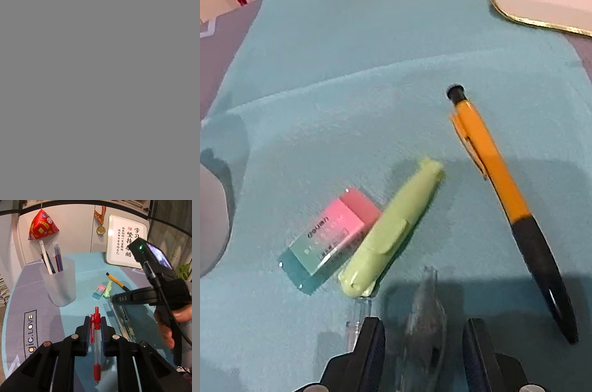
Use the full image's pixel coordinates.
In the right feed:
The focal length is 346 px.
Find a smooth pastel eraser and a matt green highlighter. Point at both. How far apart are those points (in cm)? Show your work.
Smooth pastel eraser: at (330, 239), depth ~ 13.9 cm
Matt green highlighter: at (392, 230), depth ~ 13.6 cm
Gap across the image ~ 2.6 cm
Depth gap = 13.9 - 13.6 = 0.3 cm
Total distance = sqrt(gap across the image**2 + depth gap**2) = sqrt(2.6**2 + 0.3**2) = 2.6 cm
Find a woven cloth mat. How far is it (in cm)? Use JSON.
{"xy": [327, 43], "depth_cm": 20.9}
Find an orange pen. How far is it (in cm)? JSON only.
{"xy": [506, 205], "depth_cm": 13.9}
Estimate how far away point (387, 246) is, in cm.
13.4
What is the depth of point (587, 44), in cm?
17.4
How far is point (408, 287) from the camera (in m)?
0.138
